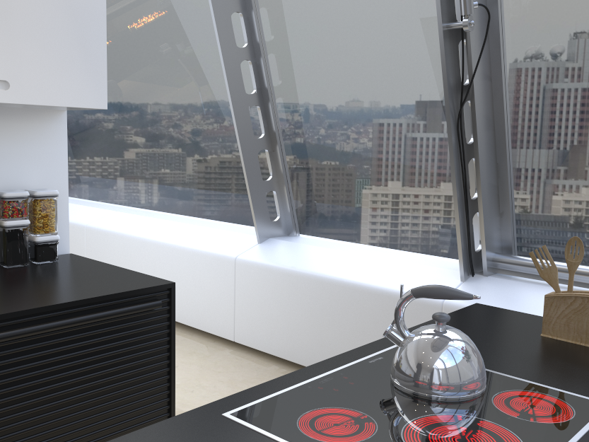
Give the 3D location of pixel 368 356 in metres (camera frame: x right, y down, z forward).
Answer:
(0.19, 0.35, 1.63)

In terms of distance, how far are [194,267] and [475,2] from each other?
8.59ft

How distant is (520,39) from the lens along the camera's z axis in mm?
2930

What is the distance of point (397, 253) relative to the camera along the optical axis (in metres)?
3.88

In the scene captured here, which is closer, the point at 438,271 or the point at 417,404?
the point at 417,404

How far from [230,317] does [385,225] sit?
4.03 ft

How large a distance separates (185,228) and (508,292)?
2.62m

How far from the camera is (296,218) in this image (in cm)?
441

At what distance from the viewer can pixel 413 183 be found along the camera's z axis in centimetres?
363

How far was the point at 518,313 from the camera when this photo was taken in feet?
6.86

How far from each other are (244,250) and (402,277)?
4.03 ft

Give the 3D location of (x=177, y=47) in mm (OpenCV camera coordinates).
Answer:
(-862, -1273, 4614)

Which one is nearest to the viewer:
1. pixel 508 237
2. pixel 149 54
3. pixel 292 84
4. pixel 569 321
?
pixel 569 321

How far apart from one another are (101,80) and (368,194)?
1840mm

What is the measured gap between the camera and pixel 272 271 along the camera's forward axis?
3.92 m

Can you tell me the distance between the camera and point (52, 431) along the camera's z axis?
2116mm

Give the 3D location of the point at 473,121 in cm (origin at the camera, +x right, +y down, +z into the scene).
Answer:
(86, -48, 300)

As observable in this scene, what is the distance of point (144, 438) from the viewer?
3.83 ft

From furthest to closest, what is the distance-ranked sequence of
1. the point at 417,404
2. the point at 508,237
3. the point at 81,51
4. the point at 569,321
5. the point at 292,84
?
the point at 292,84
the point at 508,237
the point at 81,51
the point at 569,321
the point at 417,404

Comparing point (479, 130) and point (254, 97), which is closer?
point (479, 130)

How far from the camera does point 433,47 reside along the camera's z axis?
324 centimetres

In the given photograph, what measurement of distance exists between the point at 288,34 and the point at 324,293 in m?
1.60

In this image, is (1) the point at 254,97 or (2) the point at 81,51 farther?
(1) the point at 254,97
